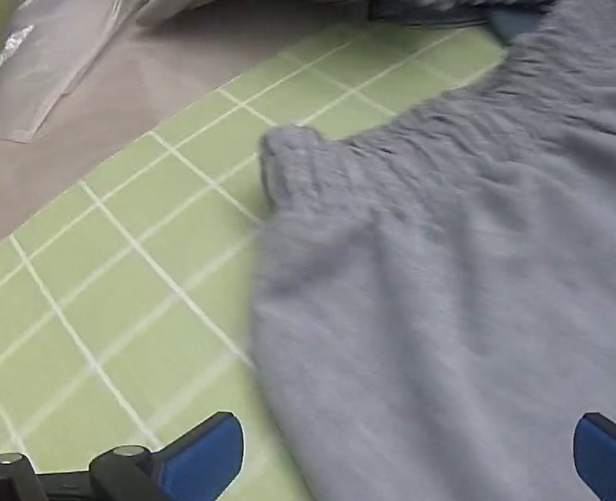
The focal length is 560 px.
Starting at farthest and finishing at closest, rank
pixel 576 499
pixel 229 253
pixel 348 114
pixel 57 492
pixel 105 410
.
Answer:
pixel 348 114 → pixel 229 253 → pixel 105 410 → pixel 576 499 → pixel 57 492

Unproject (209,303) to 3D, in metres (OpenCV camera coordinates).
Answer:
(-0.040, 0.021, 0.223)

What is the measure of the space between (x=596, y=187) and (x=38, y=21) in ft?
1.27

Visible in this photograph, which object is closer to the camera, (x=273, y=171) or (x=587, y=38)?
(x=273, y=171)

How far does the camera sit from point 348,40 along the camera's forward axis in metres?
0.32

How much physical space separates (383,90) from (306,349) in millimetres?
160

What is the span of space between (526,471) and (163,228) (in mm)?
181

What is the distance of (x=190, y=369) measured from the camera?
207mm

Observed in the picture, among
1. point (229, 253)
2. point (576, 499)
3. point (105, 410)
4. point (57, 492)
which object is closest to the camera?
point (57, 492)

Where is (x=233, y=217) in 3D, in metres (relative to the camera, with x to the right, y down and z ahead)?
(-0.033, -0.015, 0.248)

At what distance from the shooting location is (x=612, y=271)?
206 millimetres

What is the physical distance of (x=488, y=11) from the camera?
32.0 cm

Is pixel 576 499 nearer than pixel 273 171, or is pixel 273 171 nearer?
pixel 576 499

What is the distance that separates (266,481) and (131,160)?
0.18m

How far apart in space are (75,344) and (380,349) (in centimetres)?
12.6

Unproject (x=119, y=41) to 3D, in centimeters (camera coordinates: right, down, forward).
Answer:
(-13.3, -14.2, 35.0)

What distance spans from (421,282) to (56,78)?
27.0 centimetres

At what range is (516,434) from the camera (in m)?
0.17

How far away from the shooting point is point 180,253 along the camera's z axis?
24.0cm

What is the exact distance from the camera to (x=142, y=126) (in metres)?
0.29

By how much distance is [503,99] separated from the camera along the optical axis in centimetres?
26.1

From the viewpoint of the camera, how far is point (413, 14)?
1.060 feet

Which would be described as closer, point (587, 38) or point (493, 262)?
point (493, 262)
